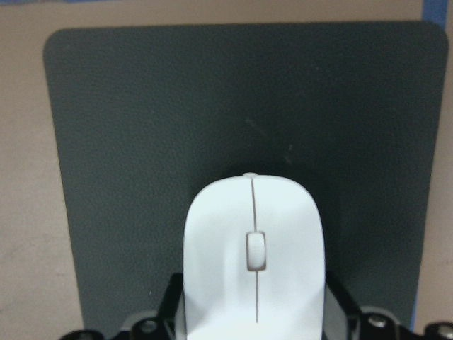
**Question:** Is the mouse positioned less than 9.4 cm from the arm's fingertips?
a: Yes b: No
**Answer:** a

